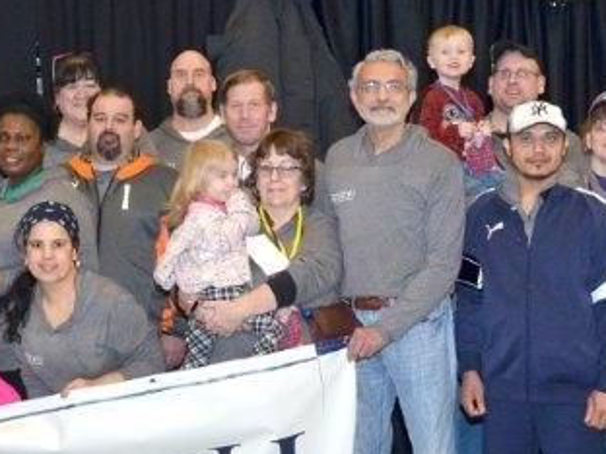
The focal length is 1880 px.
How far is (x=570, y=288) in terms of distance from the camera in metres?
5.66

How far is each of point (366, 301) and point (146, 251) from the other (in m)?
0.96

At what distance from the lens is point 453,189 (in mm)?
5737

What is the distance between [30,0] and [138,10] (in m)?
0.47

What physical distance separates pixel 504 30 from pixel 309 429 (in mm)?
3310

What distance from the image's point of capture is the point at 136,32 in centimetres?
813

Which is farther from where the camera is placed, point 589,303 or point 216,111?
point 216,111

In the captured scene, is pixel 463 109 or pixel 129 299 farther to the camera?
pixel 463 109

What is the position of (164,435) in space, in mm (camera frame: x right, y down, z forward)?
(-401, 606, 5433)

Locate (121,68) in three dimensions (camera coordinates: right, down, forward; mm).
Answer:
(-785, -689, 8133)

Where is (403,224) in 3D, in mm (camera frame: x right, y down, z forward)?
(295, -8, 5714)

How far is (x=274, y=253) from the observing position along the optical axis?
5.63 meters

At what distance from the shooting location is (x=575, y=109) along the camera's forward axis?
8387mm

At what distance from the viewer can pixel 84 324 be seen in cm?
558

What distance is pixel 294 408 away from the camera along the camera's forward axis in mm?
5514

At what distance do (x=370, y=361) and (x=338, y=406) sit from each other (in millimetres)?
314

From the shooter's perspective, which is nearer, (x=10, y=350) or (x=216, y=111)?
(x=10, y=350)

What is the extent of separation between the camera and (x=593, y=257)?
568 centimetres

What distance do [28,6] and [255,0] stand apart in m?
1.05

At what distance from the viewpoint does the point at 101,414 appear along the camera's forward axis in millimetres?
5399

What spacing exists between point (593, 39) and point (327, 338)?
3218 mm
